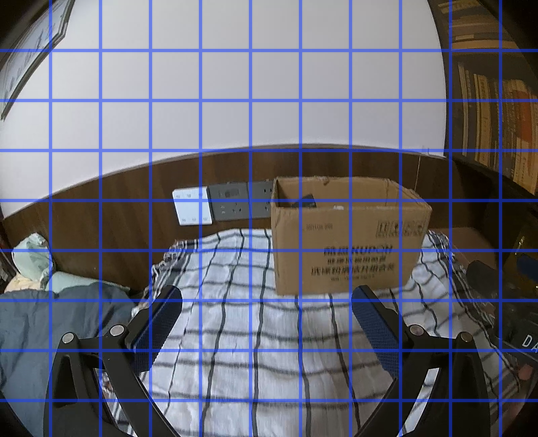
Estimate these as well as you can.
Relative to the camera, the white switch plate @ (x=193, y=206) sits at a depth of 45 cm.
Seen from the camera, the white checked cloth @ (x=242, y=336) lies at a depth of 26 cm.
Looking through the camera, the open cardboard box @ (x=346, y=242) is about 26 cm away.
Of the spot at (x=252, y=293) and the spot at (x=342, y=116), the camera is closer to the spot at (x=252, y=293).
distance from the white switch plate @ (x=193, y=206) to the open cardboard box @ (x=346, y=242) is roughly 34 cm
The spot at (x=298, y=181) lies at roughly 37 cm from the camera.
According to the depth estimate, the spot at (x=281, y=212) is 24 cm from the camera.
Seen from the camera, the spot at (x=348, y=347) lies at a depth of 22 cm.
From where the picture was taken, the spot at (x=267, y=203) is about 45 cm away.
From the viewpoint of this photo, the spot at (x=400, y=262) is 26 cm away.
